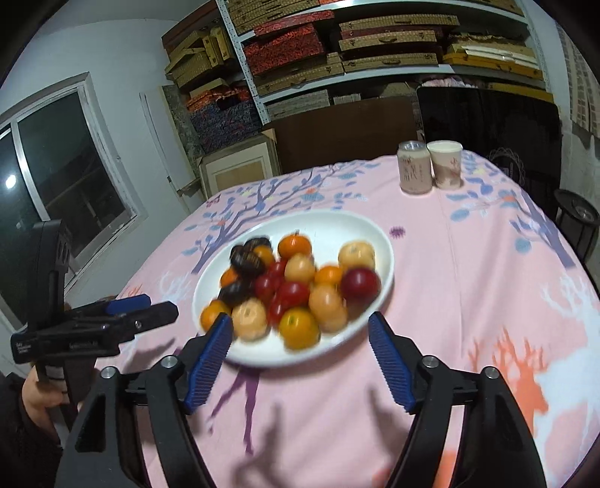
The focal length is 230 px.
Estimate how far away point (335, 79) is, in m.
0.988
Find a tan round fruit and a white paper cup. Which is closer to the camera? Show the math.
Tan round fruit: pixel (248, 317), depth ≈ 22.5 cm
White paper cup: pixel (446, 153), depth ≈ 32.1 cm
Depths: 22.5 < 32.1
Closer to the camera: tan round fruit
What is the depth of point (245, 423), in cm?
16.9
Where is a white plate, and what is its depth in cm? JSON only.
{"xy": [328, 229], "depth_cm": 34.8}
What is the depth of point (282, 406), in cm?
17.6
